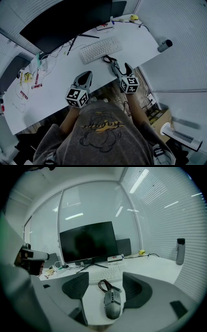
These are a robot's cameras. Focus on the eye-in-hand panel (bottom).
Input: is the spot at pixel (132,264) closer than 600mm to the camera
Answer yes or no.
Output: yes
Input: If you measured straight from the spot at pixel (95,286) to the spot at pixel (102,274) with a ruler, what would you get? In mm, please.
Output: It comes to 105mm.
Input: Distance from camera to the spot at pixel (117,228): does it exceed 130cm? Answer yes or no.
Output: no
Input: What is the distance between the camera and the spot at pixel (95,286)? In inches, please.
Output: About 10in from the camera.
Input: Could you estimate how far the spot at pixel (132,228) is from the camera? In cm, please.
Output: About 67cm from the camera.
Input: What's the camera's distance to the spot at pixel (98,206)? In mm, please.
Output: It's roughly 597mm from the lens.
